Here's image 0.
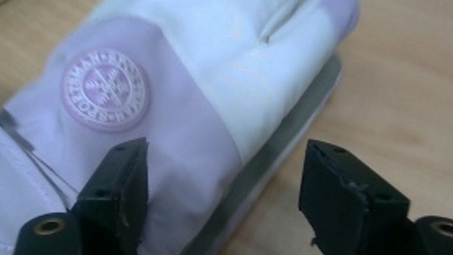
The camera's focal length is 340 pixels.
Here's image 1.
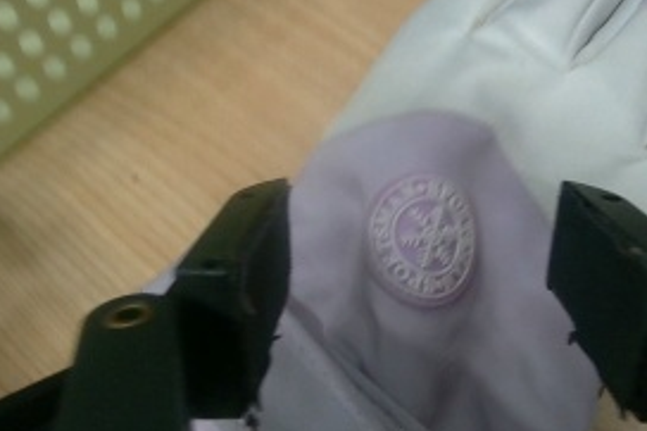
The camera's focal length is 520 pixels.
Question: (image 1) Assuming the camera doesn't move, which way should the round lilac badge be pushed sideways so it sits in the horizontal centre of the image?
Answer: left

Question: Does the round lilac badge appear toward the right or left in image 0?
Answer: left

